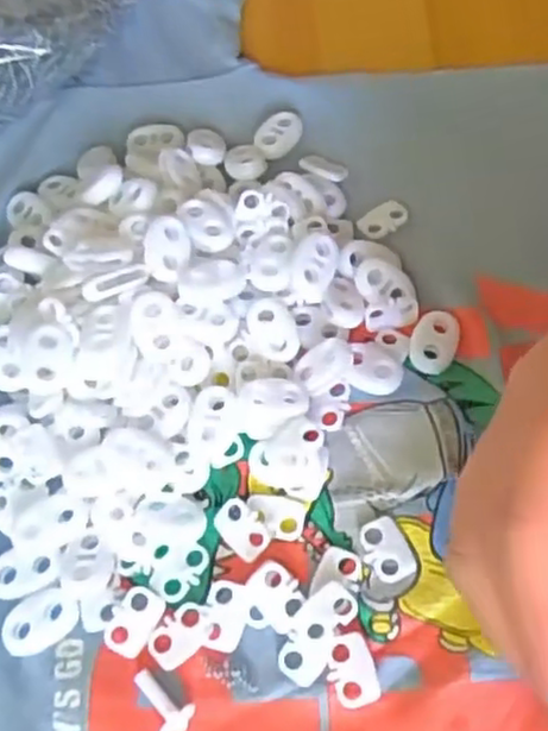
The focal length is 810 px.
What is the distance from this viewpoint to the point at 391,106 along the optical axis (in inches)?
12.34

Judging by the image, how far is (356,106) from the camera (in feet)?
1.030

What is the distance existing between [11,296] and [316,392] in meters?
0.108

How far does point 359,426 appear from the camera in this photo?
258 mm

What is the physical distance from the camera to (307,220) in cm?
27.8

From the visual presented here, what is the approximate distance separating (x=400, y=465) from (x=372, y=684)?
0.063 m

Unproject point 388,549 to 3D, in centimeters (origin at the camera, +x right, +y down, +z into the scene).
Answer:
(3.4, 5.4, 24.0)

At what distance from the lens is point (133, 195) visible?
28.2 centimetres

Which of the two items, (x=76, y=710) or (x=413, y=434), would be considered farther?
(x=413, y=434)

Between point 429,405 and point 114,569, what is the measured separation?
0.357ft

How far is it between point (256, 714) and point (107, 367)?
10.9 cm

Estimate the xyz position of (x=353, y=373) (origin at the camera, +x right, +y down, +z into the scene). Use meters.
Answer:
(0.026, 0.003, 0.260)

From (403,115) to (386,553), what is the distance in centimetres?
17.0

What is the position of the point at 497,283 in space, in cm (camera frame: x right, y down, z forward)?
(7.7, -2.8, 27.4)

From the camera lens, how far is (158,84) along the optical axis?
33.1 cm

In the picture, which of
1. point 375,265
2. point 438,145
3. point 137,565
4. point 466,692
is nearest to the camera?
point 466,692

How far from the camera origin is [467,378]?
26.2 centimetres

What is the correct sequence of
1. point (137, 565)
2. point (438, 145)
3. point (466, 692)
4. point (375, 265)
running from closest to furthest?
point (466, 692)
point (137, 565)
point (375, 265)
point (438, 145)

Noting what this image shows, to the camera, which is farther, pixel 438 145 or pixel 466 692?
pixel 438 145

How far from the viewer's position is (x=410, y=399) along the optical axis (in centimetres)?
26.0

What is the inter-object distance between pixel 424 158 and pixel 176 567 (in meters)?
0.174

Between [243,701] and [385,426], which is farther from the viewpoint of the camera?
[385,426]

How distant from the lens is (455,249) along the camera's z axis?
0.285 meters
